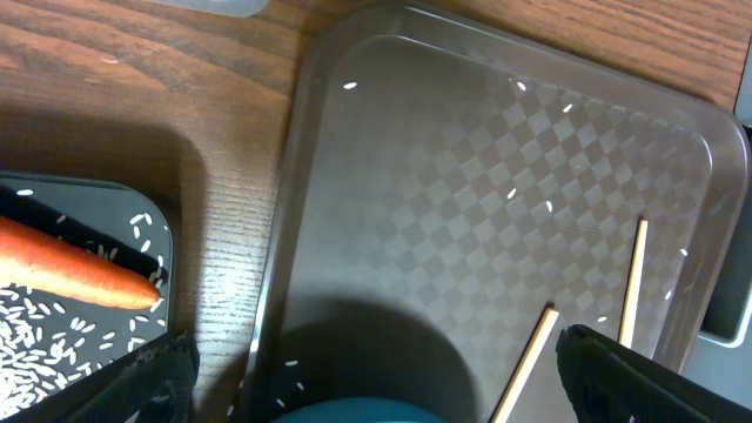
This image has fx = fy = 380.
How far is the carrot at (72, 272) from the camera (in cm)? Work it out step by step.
Physical size ≈ 2.2 cm
Edges: (63, 297), (81, 251)
Size in pixels = √((81 - 63)² + (297 - 251)²) = 49 px
Distance from the camera = focal length × physical size / size in pixels = 380 × 2.2 / 49 = 17.1 cm
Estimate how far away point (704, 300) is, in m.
0.265
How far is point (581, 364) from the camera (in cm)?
8.6
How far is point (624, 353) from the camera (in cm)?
7.6
